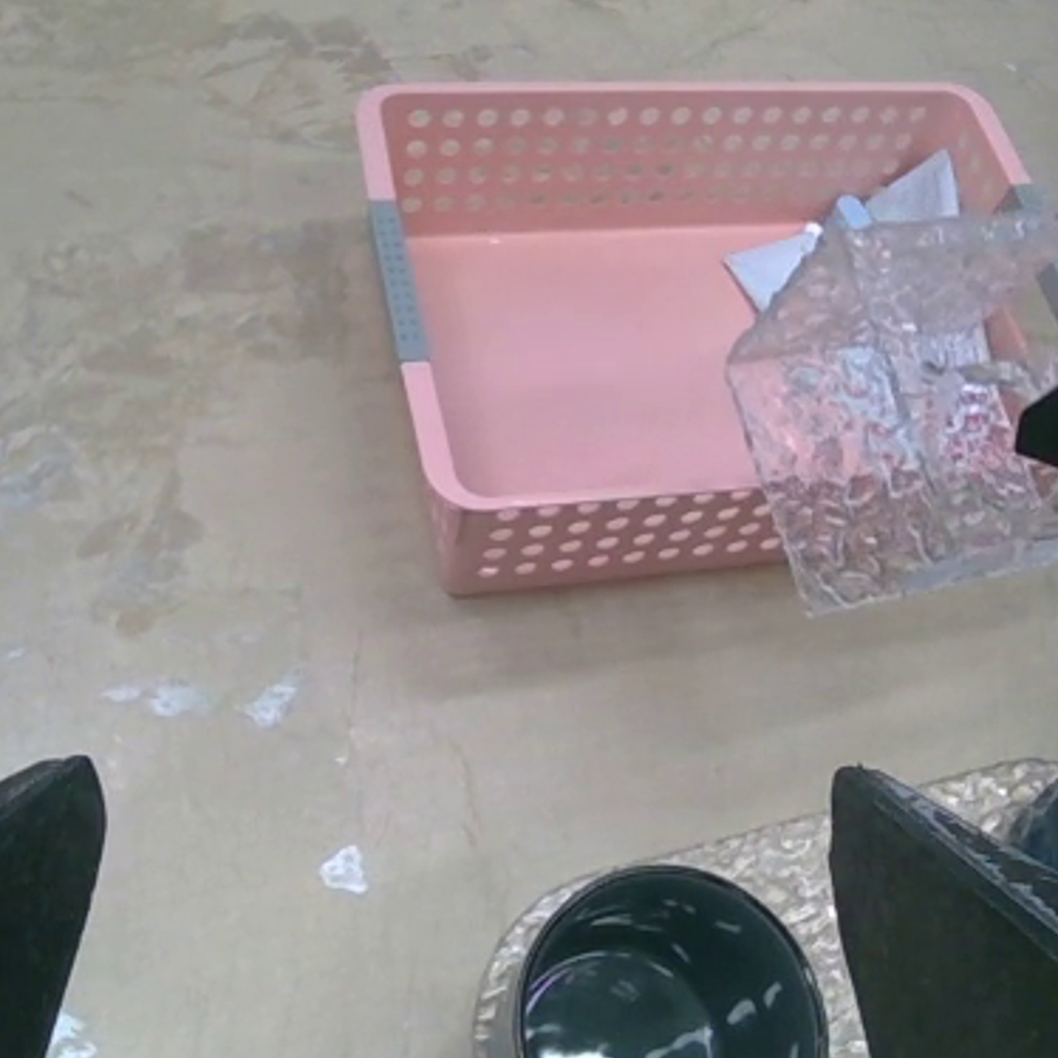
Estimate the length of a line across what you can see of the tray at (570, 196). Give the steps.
True size ≈ 21.6 cm
Edge pixels: (688, 86), (740, 564)
Apparent size = √((740 - 688)² + (564 - 86)²) = 481 px
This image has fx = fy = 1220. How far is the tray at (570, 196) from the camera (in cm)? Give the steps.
Distance = focal length · true size / apparent size = 1220 · 21.6 / 481 = 54.8 cm
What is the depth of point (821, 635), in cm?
51.3
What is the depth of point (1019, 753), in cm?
50.2
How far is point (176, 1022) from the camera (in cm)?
40.3
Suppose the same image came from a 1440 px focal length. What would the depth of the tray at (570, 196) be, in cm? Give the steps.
Distance = focal length · true size / apparent size = 1440 · 21.6 / 481 = 64.7 cm
